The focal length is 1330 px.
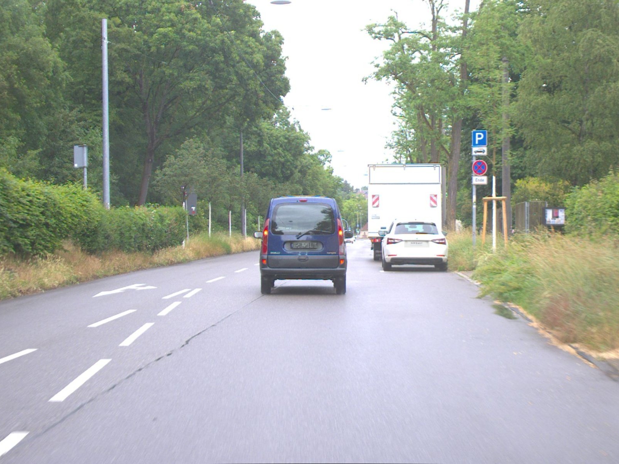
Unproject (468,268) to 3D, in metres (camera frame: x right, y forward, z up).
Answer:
(4.33, 35.99, -0.99)

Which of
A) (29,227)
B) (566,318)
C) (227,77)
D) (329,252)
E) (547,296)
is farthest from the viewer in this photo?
(227,77)

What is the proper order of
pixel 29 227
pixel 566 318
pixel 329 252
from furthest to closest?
1. pixel 29 227
2. pixel 329 252
3. pixel 566 318

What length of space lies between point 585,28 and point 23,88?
2589 cm

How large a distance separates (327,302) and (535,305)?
452 centimetres

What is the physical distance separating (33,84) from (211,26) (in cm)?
1797

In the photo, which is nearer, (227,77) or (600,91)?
(600,91)

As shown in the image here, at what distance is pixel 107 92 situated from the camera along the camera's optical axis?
240 ft

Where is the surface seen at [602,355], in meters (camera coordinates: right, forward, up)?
(3.09, 13.93, -1.29)

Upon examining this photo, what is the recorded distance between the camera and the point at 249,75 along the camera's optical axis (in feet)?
245

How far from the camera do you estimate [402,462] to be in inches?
320

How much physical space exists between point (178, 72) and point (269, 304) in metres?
57.1

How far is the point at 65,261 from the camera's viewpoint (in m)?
30.1

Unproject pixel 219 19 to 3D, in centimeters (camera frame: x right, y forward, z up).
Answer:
(-518, 7662, 1223)

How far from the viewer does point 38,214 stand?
27.8 m

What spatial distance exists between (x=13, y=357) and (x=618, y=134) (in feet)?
156

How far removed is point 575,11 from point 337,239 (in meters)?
37.4

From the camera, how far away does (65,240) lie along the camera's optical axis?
30721mm

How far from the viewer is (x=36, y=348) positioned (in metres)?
14.9

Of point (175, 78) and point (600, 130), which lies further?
point (175, 78)

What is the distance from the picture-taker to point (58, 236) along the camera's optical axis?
99.3ft

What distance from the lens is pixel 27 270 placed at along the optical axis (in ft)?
90.1
